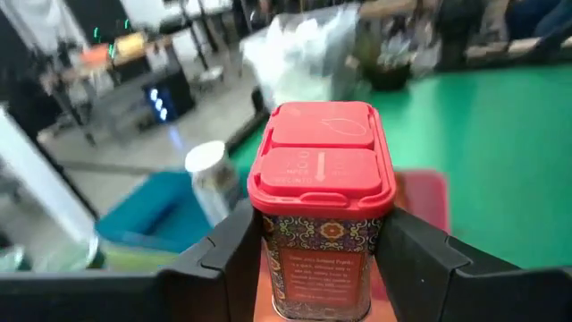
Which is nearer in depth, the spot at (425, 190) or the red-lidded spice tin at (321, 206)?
red-lidded spice tin at (321, 206)
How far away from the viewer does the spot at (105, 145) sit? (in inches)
127
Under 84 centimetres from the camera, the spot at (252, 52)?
yes
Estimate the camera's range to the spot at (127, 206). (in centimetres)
37
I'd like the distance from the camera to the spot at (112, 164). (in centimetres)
275
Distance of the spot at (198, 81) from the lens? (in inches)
150
